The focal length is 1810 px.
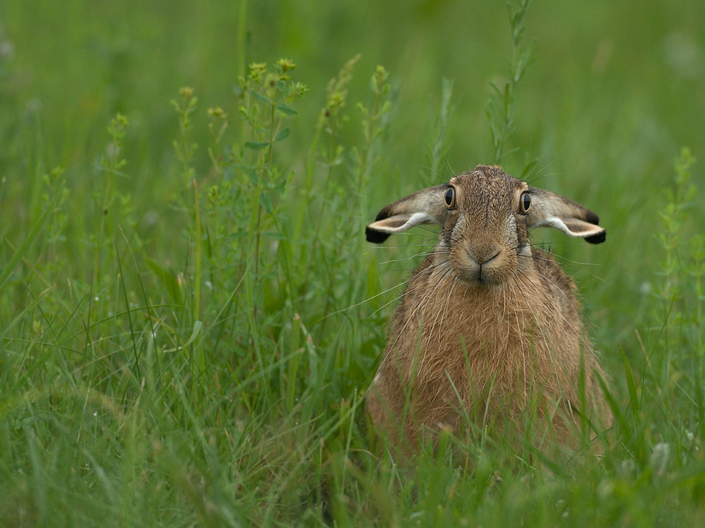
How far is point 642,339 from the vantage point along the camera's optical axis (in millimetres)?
9522

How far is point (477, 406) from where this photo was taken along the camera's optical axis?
7.06 meters

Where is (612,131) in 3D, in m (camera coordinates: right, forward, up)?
(2.22, 15.40, 1.13)

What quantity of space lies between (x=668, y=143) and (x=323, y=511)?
9782 mm

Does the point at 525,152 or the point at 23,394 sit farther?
the point at 525,152

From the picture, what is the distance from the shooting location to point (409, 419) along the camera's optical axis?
7568 mm

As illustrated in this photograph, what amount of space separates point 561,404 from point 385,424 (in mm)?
764

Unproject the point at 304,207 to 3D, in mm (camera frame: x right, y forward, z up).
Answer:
(-261, 9746, 307)

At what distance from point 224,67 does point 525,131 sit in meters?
4.82

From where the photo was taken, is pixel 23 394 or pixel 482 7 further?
pixel 482 7

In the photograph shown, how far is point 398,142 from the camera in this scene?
1326 centimetres

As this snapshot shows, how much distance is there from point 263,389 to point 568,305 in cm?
150

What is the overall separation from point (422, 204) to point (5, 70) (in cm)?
682

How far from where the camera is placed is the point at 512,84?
850 cm

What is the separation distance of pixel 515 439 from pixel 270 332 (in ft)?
6.03

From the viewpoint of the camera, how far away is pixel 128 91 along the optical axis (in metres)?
14.2

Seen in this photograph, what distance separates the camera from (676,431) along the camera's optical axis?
22.1ft

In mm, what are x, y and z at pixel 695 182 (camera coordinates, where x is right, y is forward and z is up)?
(2822, 14827, 675)

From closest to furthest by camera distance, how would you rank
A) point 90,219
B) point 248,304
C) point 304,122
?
point 248,304, point 90,219, point 304,122

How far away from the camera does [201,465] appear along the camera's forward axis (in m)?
6.05

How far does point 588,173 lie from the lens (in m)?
13.1

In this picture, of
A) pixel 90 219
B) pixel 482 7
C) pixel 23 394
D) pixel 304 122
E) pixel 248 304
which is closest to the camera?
pixel 23 394

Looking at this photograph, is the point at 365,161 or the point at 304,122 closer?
the point at 365,161
